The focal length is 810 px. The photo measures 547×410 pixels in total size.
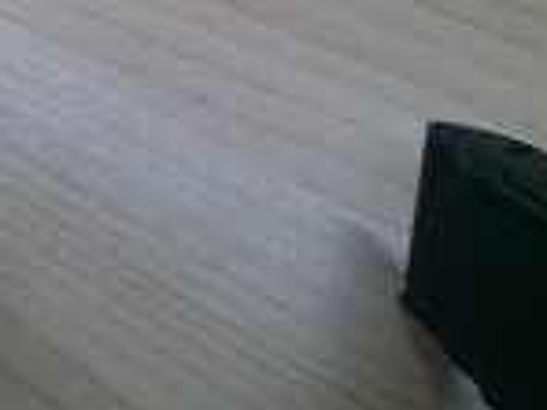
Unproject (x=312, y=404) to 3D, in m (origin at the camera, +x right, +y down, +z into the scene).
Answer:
(0.004, 0.024, 0.104)

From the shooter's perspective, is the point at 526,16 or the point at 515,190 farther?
the point at 526,16

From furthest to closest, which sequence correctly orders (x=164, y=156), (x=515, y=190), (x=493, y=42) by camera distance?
1. (x=493, y=42)
2. (x=164, y=156)
3. (x=515, y=190)

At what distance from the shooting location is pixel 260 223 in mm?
113

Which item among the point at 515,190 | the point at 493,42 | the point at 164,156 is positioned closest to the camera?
the point at 515,190

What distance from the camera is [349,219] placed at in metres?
0.116

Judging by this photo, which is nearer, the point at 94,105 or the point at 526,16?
the point at 94,105

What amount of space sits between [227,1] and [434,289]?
0.185 ft

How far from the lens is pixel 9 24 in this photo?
11.7 centimetres

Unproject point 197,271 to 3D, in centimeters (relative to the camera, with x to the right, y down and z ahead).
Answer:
(-1.0, 0.9, 10.8)

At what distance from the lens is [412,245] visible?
0.105m

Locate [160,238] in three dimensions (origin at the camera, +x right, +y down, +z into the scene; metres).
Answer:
(-0.015, 0.004, 0.108)

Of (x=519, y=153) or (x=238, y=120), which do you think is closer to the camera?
(x=519, y=153)

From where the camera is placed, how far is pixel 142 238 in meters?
0.108

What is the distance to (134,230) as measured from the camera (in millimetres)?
108

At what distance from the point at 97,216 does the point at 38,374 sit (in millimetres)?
22

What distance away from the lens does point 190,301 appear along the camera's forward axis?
0.106 m

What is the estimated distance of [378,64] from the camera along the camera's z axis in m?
0.127

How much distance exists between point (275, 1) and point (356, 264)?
0.144 feet

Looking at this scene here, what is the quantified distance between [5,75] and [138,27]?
0.87 inches

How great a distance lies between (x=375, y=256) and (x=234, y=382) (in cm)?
2.6

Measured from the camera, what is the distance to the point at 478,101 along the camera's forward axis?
128 mm
